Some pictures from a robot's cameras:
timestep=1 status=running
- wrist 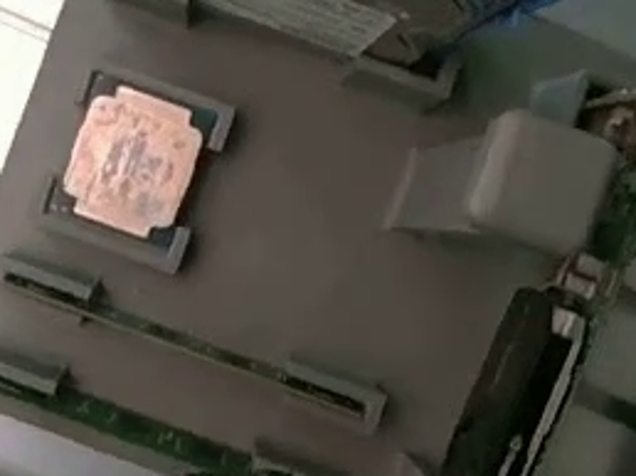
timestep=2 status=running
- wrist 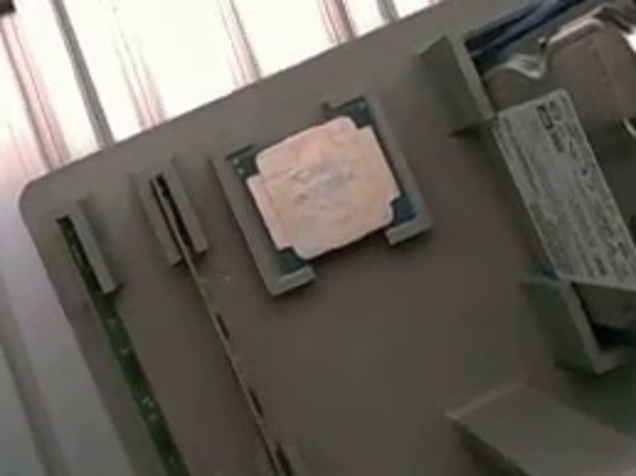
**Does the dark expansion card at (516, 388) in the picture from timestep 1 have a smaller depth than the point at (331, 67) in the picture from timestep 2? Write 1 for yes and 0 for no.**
1

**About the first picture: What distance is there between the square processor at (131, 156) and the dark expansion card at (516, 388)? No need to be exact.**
151 mm.

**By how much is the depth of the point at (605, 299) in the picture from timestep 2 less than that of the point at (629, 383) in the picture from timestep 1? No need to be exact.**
70 mm.

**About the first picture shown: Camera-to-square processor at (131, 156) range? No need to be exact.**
344 mm.

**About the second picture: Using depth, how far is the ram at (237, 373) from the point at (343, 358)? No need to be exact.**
46 mm.

